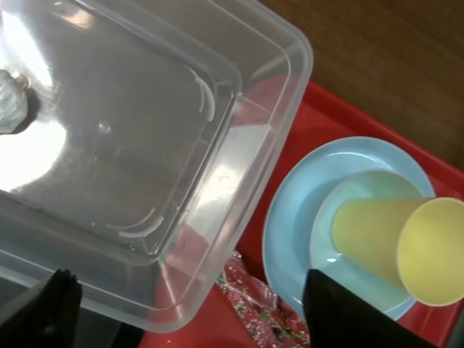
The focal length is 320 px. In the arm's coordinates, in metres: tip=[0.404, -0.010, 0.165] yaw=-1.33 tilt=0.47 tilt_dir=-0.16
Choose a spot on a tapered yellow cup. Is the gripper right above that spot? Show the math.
Tapered yellow cup: at (414, 240)
Going straight down, the gripper lands at: (149, 210)
Offset right in the picture ~ 0.209 m
Offset up in the picture ~ -0.020 m
Picture right, in the arm's axes = (cos(yaw), sin(yaw)) = (cos(-1.33), sin(-1.33)) = (0.238, -0.971)
Picture up, in the arm's axes = (-sin(yaw), cos(yaw)) = (0.971, 0.238)
Move = offset right * picture right + offset up * picture up = 0.209 * (0.238, -0.971) + (-0.020) * (0.971, 0.238) = (0.030, -0.208) m
Goal = tip + move = (0.404, -0.010) + (0.030, -0.208) = (0.434, -0.218) m
Distance to move = sqrt(0.030**2 + (-0.208)**2) = 0.210 m
Lined up (within 0.02 m)? 0.210 >= 0.02, so no
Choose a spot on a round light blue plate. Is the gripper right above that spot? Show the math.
Round light blue plate: at (349, 156)
Going straight down, the gripper lands at: (149, 210)
Offset right in the picture ~ 0.181 m
Offset up in the picture ~ 0.049 m
Picture right, in the arm's axes = (cos(yaw), sin(yaw)) = (cos(-1.33), sin(-1.33)) = (0.238, -0.971)
Picture up, in the arm's axes = (-sin(yaw), cos(yaw)) = (0.971, 0.238)
Move = offset right * picture right + offset up * picture up = 0.181 * (0.238, -0.971) + 0.049 * (0.971, 0.238) = (0.091, -0.164) m
Goal = tip + move = (0.404, -0.010) + (0.091, -0.164) = (0.495, -0.174) m
Distance to move = sqrt(0.091**2 + (-0.164)**2) = 0.188 m
Lined up (within 0.02 m)? 0.188 >= 0.02, so no
